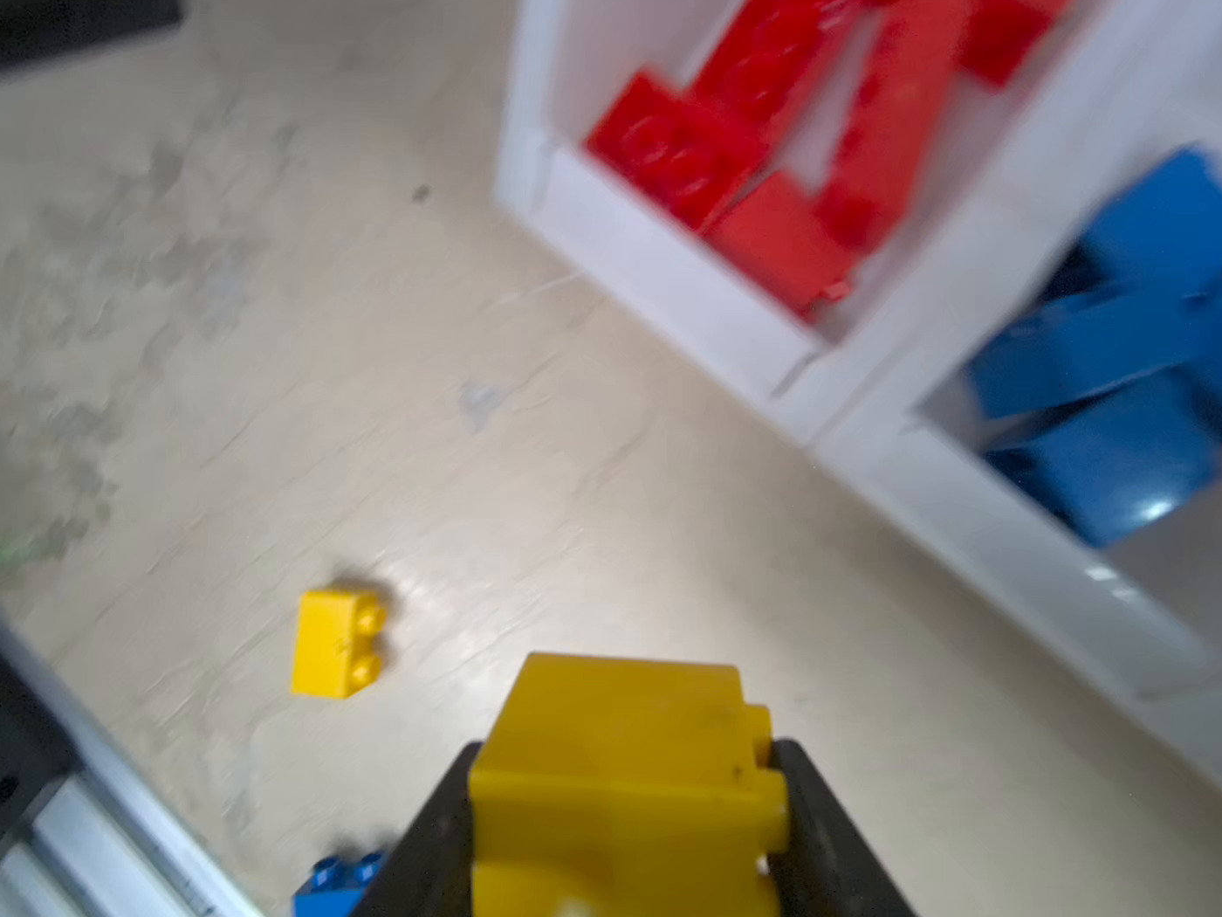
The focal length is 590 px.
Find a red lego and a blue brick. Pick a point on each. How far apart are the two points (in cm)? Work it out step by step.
Red lego: at (881, 148), depth ≈ 17.1 cm
Blue brick: at (1114, 461), depth ≈ 15.8 cm
Gap in the image plane ≈ 10.2 cm
Depth gap = 17.1 − 15.8 = 1.3 cm
Distance = √(gap in the image plane² + depth gap²) = √(10.2² + 1.3²) = 10.3 cm
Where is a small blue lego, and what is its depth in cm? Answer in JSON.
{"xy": [339, 879], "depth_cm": 19.3}
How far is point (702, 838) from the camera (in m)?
0.07
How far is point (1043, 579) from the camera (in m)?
0.15
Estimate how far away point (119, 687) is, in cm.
21.6
